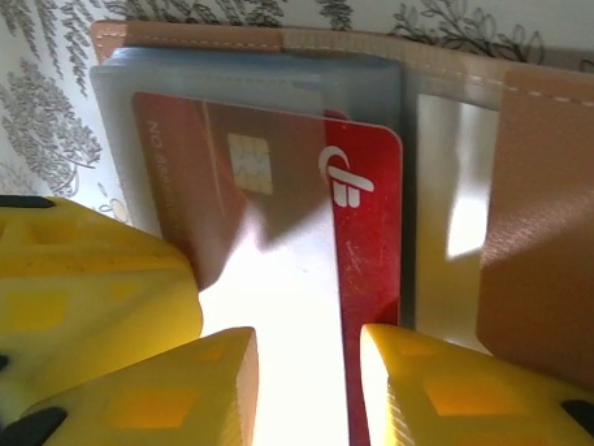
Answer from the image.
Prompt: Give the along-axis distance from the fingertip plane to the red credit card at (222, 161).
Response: 0.012 metres

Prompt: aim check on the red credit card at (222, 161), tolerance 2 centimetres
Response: no

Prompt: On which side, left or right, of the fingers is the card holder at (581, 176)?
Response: right

